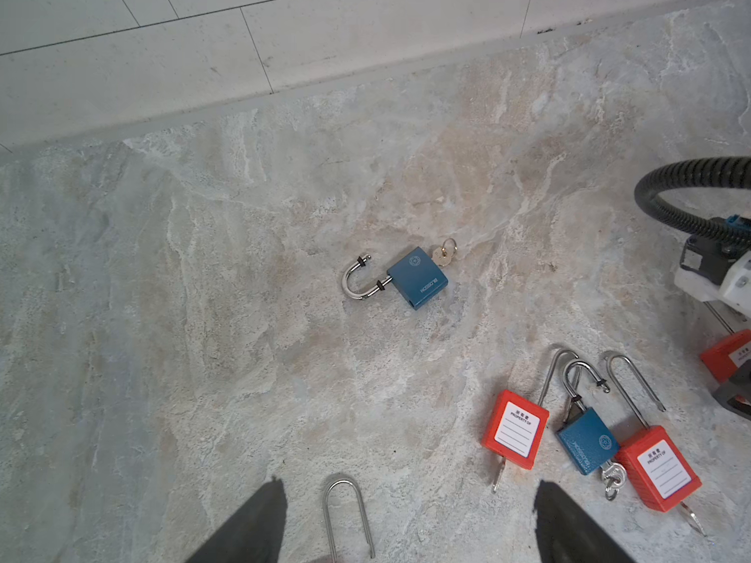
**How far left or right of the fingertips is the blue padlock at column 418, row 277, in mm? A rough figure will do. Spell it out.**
Thirteen millimetres to the right.

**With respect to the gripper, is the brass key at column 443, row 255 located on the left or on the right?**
Right.

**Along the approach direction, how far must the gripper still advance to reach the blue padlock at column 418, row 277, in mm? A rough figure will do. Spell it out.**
Two hundred twenty-four millimetres.

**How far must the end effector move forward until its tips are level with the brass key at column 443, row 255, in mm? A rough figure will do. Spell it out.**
Two hundred forty-six millimetres.

